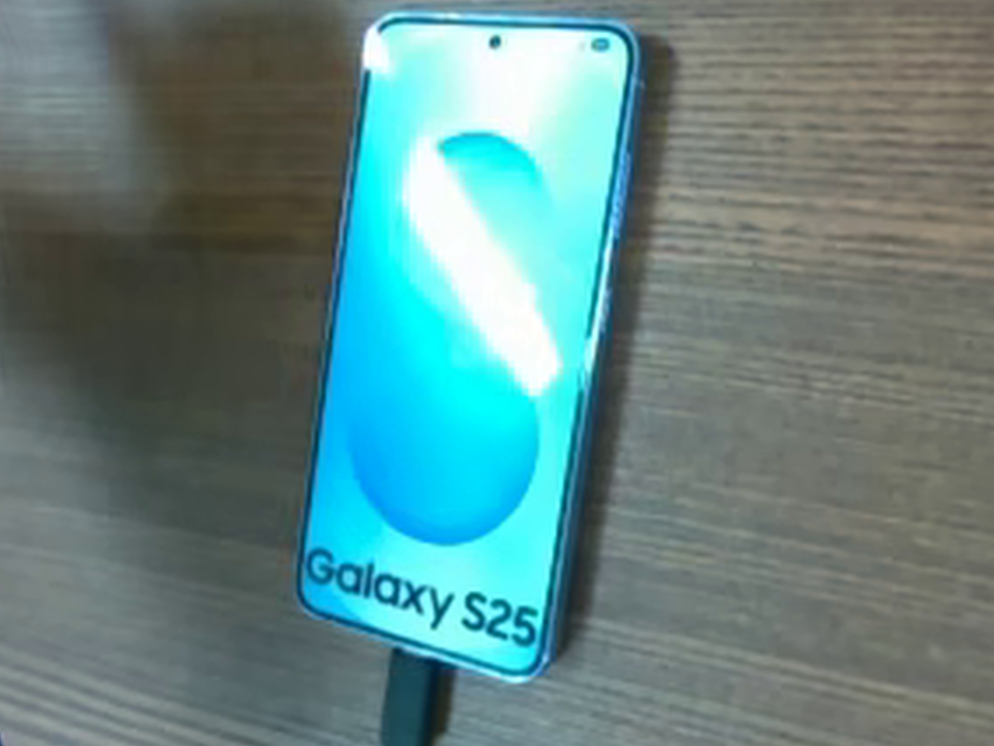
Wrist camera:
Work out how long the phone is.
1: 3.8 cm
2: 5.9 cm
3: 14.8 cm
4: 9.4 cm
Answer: 3
